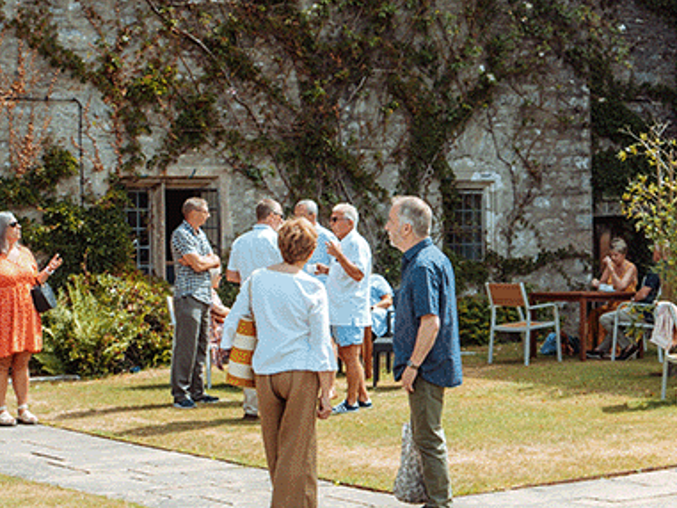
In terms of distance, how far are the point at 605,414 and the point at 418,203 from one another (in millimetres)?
4417

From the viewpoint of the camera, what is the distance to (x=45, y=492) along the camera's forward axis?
27.7 ft

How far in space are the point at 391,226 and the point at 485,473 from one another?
6.83 ft

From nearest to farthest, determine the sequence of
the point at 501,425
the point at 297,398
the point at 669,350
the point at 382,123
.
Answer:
the point at 297,398 < the point at 501,425 < the point at 669,350 < the point at 382,123

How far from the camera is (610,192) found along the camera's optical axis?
18.7 metres

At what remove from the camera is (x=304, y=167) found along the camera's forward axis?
1674cm

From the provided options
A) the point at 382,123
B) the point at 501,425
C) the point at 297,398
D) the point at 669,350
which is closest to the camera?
the point at 297,398

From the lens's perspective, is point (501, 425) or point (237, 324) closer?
point (237, 324)

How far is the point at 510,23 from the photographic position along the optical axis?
1780cm

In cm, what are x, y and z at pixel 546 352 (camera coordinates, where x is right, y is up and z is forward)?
(229, -109, 1628)

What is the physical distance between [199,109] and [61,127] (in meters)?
1.49

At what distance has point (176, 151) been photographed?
1610cm

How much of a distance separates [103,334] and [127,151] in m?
2.22

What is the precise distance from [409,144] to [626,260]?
2.89 m

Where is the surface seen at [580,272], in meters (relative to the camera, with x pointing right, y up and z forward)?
(2.98, -0.23, 18.17)

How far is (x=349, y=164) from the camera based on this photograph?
1690cm

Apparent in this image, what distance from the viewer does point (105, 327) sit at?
47.9 ft

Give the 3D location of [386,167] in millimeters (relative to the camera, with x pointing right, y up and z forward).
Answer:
(558, 995, 17192)

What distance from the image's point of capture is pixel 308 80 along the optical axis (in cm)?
1675

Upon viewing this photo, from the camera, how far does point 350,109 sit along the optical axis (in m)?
17.0

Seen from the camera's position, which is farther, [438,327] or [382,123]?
[382,123]

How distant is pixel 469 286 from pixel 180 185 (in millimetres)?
3639

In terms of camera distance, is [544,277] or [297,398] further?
[544,277]
